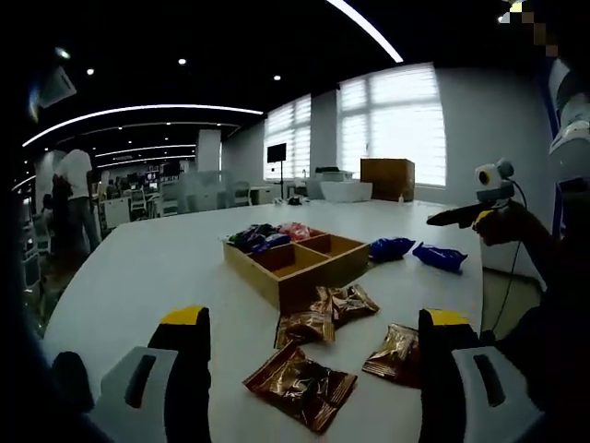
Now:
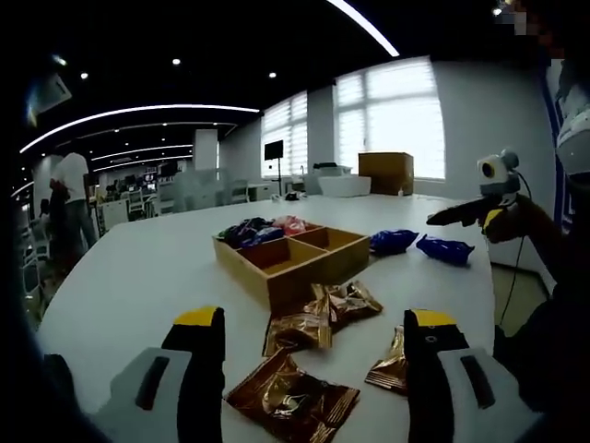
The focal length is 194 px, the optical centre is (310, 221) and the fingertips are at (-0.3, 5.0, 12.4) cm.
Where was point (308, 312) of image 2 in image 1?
[314, 311]
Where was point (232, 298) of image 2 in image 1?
[242, 298]
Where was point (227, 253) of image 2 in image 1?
[237, 257]
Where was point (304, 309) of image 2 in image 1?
[310, 308]
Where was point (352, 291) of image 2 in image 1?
[352, 293]
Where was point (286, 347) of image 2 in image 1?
[295, 340]
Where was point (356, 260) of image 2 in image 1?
[356, 266]
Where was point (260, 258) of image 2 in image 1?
[269, 262]
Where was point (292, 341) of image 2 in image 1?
[300, 335]
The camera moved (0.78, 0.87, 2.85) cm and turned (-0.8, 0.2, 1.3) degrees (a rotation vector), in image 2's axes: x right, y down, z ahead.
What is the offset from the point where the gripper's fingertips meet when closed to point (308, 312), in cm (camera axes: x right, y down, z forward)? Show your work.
Same point in image 1: (314, 311)
Lens distortion: small
Without the rotation = (314, 311) rotated by (0.8, -0.2, -1.3) degrees = (315, 308)
Shift in x = 315 − 308 = 7 px, too small to triangulate
Depth by eye ≈ 16.8 cm
Right of the camera ≈ -0.1 cm
Down from the camera ≈ 8.5 cm
Offset = (right, down, depth) − fingertips = (-0.1, 8.5, 16.8) − (-0.3, 5.0, 12.4) = (0.2, 3.5, 4.4) cm
Is that point where the fingertips would close? no
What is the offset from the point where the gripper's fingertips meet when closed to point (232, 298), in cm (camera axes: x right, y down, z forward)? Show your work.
Same point in image 1: (242, 298)
Lens distortion: too large to triangulate
Depth by eye ≈ 22.4 cm
Right of the camera ≈ -10.1 cm
Down from the camera ≈ 10.0 cm
Offset = (right, down, depth) − fingertips = (-10.1, 10.0, 22.4) − (-0.3, 5.0, 12.4) = (-9.8, 5.0, 10.0) cm
Is that point where the fingertips would close? no
